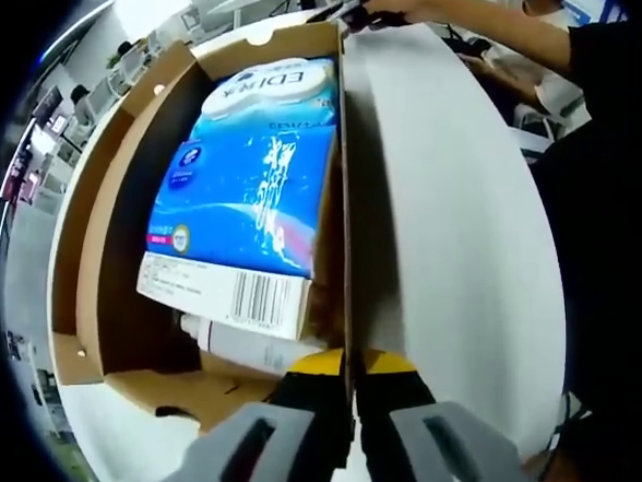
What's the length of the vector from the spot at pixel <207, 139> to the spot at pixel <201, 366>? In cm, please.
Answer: About 19.1 centimeters
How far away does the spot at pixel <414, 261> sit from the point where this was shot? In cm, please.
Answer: About 16.0 centimeters
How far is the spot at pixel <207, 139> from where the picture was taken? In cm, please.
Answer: About 15.4 centimeters
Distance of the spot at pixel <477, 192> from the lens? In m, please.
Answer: About 0.167 meters
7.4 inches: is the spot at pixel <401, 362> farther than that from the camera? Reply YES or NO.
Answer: NO
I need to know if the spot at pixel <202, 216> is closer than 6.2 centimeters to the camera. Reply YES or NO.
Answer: NO
